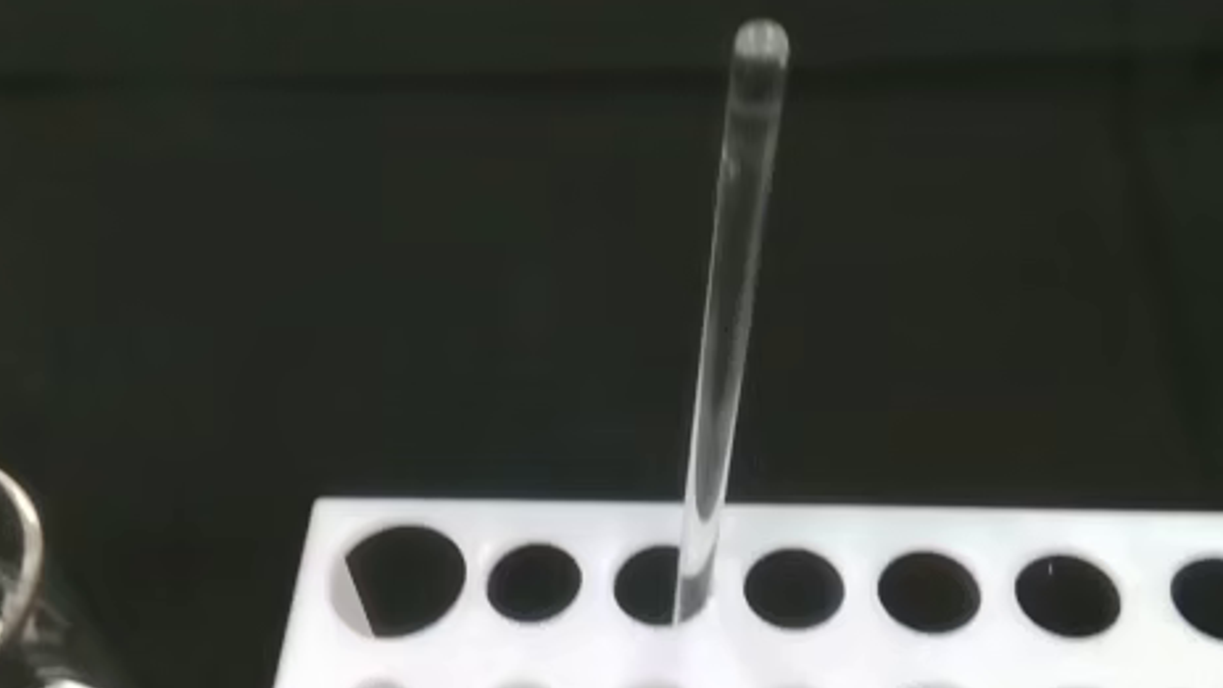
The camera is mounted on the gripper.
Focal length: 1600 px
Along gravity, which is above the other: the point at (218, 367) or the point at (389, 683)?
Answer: point at (389, 683)
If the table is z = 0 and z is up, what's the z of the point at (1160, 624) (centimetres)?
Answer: 9.0
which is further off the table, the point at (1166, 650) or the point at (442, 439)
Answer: point at (1166, 650)
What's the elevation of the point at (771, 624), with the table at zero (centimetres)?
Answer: 8.1
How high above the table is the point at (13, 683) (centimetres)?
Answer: 7.7
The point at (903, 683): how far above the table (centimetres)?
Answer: 8.9
